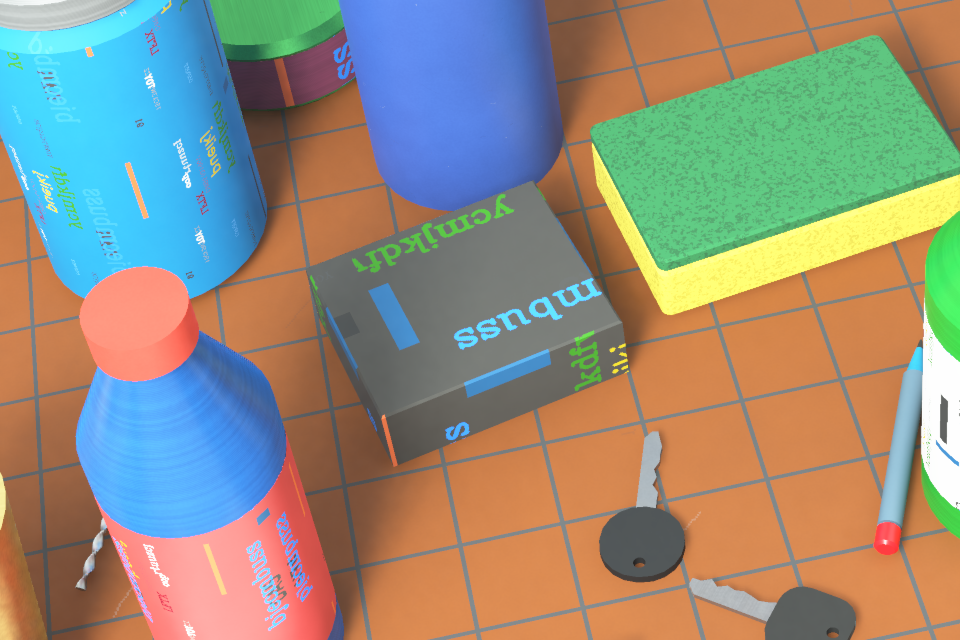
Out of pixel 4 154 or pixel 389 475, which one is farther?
pixel 4 154

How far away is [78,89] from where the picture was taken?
0.771m

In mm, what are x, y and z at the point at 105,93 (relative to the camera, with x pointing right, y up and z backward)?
(-123, 74, -774)

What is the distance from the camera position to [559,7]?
3.083ft

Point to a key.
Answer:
(786, 614)

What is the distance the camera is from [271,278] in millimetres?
863

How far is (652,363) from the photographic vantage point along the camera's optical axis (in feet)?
2.669

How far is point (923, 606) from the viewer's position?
2.412ft

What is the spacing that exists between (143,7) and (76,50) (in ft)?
0.085

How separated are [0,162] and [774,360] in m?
0.320

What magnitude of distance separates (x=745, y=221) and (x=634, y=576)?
0.136 metres

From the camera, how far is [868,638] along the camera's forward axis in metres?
0.730

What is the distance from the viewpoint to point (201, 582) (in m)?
0.683

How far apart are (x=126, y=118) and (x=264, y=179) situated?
119 millimetres

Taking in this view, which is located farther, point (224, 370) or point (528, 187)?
point (528, 187)

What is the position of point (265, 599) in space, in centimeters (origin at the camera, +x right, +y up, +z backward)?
(-6.4, -8.3, -69.9)

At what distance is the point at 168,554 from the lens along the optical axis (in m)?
0.674

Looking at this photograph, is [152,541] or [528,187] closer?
[152,541]
